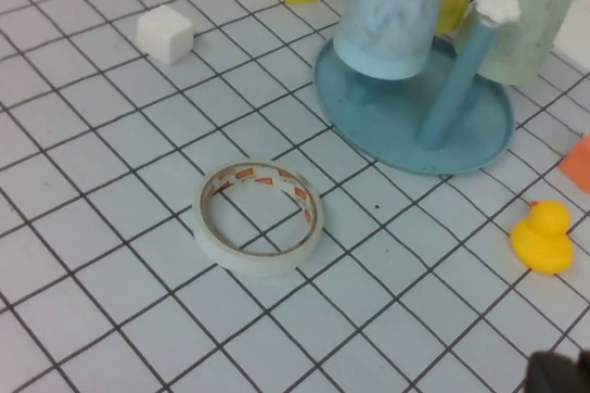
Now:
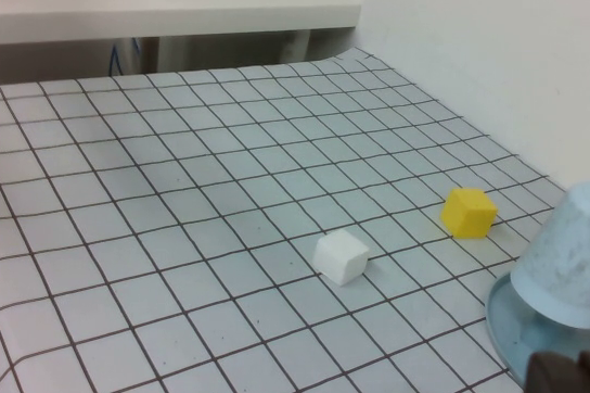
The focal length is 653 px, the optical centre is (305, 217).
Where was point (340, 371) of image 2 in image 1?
[173, 148]
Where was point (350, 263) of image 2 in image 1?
[174, 40]
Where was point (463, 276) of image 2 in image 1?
[294, 42]
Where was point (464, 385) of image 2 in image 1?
[292, 145]
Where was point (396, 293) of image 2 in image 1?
[227, 67]
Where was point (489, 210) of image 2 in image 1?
out of view
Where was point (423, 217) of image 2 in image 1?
out of view
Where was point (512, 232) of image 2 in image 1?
out of view
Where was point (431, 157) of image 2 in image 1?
out of view
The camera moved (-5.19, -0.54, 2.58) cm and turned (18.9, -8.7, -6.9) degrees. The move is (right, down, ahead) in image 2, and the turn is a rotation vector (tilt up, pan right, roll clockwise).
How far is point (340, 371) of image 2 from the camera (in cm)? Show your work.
Match in image 1: (173, 148)
Lens distortion: small
With the camera's turn undone = (173, 148) rotated by (-18.9, 8.7, 6.9) degrees = (269, 356)
Shift in x = 269 - 340 = -71 px
Pixels from centre = 269 - 305 = -36 px
Depth = (focal length · move right - pixels from centre · move ahead) / shift = (653 · (-5.19) - (-36) · 2.58) / (-71) = (-3389.07 - (-92.88)) / (-71) = -3296.19 / (-71) = 46.4 cm
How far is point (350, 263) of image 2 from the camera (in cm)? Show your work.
Match in image 1: (174, 40)
Lens distortion: small
With the camera's turn undone = (174, 40) rotated by (-18.9, 8.7, 6.9) degrees = (287, 253)
Shift in x = 287 - 350 = -63 px
Pixels from centre = 287 - 305 = -18 px
Depth = (focal length · move right - pixels from centre · move ahead) / shift = (653 · (-5.19) - (-18) · 2.58) / (-63) = (-3389.07 - (-46.44)) / (-63) = -3342.63 / (-63) = 53.1 cm
